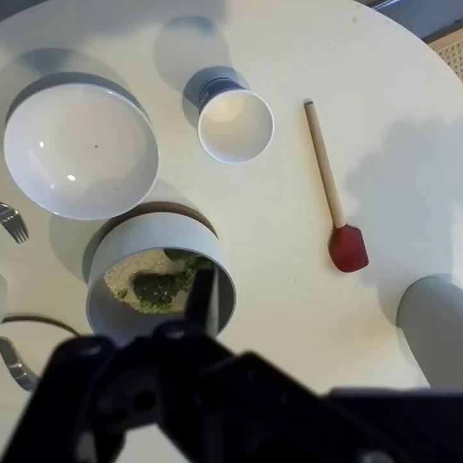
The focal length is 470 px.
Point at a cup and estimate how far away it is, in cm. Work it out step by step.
Location: (235, 126)
Edge pixels: (199, 119), (273, 121)
Apparent span = √((273 - 199)² + (121 - 119)²) = 74 px
Real span ≈ 10.0 cm
Distance = focal length × real span / apparent span = 470 × 10.0 / 74 = 63.5 cm
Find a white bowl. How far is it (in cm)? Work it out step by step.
Location: (80, 140)
Edge pixels: (4, 151), (158, 151)
Apparent span = 158 - 4 = 154 px
Real span ≈ 18.0 cm
Distance = focal length × real span / apparent span = 470 × 18.0 / 154 = 54.9 cm
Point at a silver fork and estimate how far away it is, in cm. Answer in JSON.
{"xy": [9, 216], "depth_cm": 65.1}
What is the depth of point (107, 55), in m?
0.567
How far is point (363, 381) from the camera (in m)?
1.044
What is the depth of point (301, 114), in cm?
66.5
